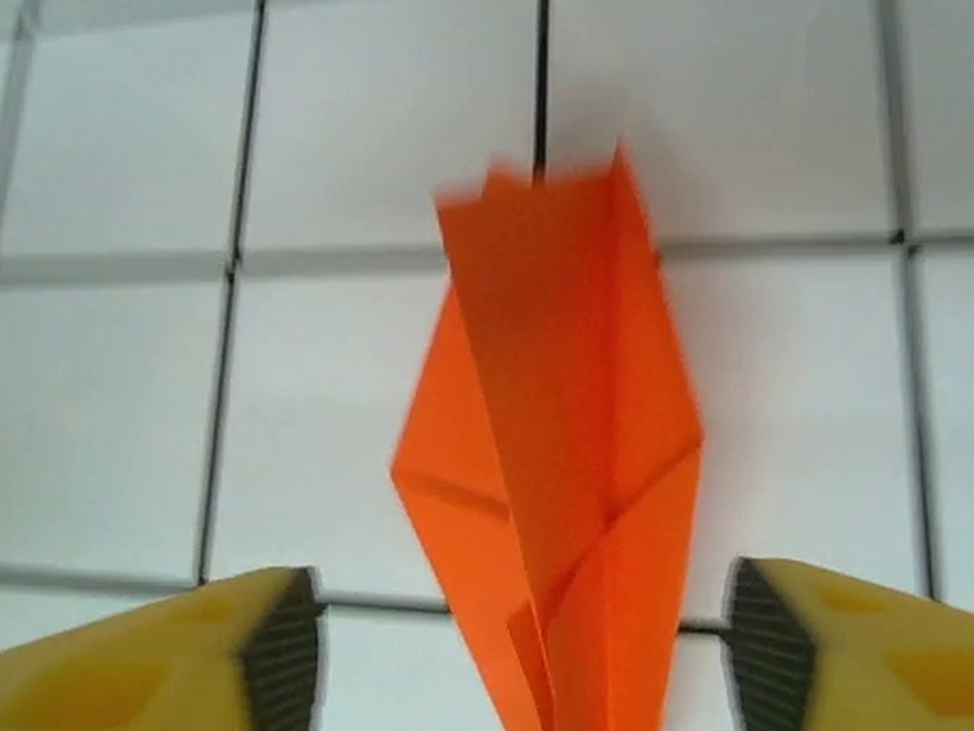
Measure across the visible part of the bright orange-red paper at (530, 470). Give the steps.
True size ≈ 8.4 cm
Opposite edges: (396, 457), (695, 488)
Size in pixels = sqrt((695 - 396)^2 + (488 - 457)^2) = 301 px
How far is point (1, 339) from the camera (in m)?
0.286
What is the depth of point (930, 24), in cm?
23.5
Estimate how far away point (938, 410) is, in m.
0.212
